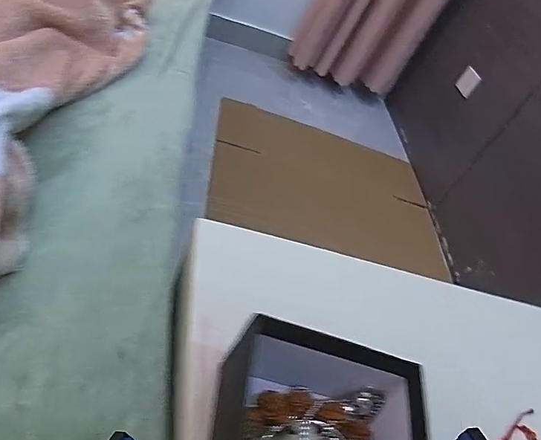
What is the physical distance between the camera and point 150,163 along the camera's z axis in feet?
1.23

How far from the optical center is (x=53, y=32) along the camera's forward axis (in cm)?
37.8

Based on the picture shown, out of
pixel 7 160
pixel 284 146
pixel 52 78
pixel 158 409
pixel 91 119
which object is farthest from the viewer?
pixel 284 146

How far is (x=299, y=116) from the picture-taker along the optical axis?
1.50m

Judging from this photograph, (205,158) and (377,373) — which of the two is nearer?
(377,373)

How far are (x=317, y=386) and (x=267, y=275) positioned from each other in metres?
0.10

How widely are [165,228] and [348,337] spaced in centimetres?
15.5

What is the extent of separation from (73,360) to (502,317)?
39.2 cm

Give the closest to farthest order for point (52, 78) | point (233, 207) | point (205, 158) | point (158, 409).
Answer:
point (158, 409)
point (52, 78)
point (233, 207)
point (205, 158)

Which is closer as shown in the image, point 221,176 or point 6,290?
point 6,290

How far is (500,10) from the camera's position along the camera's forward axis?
1.27 m

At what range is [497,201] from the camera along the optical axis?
3.664 feet

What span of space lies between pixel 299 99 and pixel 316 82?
225 millimetres

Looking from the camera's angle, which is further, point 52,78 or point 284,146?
point 284,146

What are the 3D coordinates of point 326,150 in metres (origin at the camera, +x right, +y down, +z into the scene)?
(0.171, -0.219, 1.410)

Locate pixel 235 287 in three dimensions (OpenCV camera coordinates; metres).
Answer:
(-0.024, 0.045, 0.309)

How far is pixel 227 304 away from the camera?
0.972 feet

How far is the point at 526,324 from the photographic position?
421mm

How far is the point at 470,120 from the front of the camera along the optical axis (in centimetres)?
130.9

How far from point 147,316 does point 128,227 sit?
0.07 m

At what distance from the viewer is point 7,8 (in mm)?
330

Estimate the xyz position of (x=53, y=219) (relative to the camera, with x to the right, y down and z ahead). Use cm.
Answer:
(-15.0, -0.6, 29.2)

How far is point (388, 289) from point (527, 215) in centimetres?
82.6
